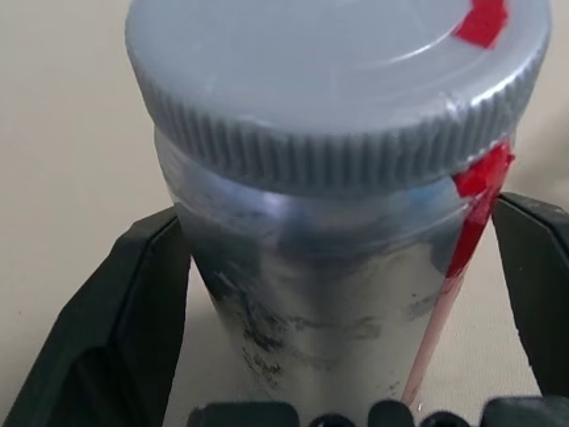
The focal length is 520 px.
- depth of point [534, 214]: 10.0cm
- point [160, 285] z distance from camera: 9.9cm
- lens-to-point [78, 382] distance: 7.7cm
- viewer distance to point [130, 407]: 8.7cm
